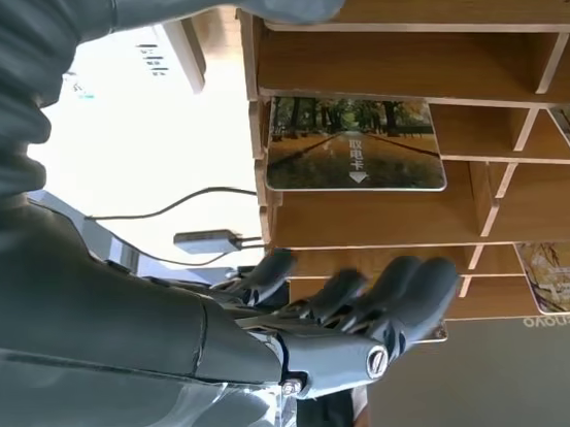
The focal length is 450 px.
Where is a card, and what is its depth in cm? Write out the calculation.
Location: (346, 143)
Opposite edges: (268, 143), (436, 143)
Size in the image = 436 - 268 = 168 px
Physical size: about 5.2 cm
Distance = focal length * physical size / size in the image = 450 * 5.2 / 168 = 13.9 cm
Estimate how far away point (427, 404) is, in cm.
35.6
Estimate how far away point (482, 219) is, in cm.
20.0
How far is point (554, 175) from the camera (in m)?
0.221
